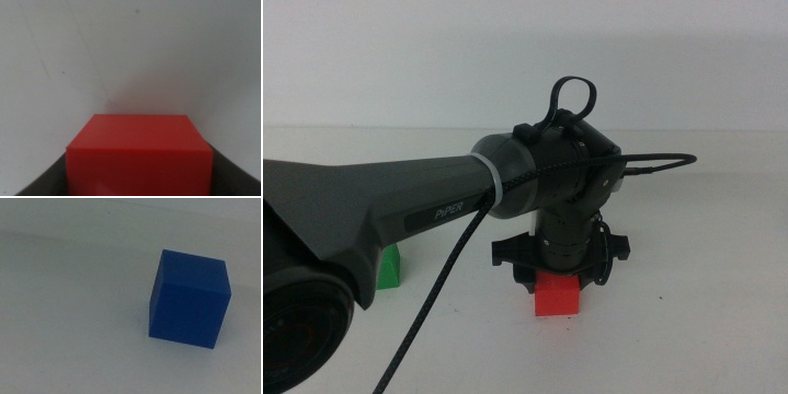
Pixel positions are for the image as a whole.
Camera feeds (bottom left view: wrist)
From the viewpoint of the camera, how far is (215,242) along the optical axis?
23.84 inches

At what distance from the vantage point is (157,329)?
430mm

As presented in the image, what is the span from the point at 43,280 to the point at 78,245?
7.5cm

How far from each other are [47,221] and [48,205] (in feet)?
0.12

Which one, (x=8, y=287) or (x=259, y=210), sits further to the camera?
(x=259, y=210)

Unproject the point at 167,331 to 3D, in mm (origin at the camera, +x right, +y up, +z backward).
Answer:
(27, -26, -429)

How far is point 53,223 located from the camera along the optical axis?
0.56 meters

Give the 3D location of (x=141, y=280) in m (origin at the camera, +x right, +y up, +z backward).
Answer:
(0.010, 0.014, -0.510)

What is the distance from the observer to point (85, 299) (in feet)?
1.53

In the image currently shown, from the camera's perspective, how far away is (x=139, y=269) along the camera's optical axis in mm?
524

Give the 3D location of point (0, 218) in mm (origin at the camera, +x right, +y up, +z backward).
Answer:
(-128, 76, -549)

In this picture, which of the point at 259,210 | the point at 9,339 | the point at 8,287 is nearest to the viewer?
the point at 9,339

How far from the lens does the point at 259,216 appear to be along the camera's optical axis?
0.66 m

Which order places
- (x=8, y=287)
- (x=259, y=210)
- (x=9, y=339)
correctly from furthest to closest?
(x=259, y=210) → (x=8, y=287) → (x=9, y=339)

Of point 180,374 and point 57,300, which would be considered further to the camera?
point 57,300

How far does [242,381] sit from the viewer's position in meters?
0.42

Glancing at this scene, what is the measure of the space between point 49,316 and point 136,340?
68 millimetres

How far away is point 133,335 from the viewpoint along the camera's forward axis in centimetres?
44.0

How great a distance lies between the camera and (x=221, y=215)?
660 millimetres

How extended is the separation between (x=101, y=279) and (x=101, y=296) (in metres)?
0.03

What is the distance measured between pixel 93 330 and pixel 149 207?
10.03 inches

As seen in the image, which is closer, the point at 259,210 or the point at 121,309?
the point at 121,309

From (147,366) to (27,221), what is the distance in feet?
0.72
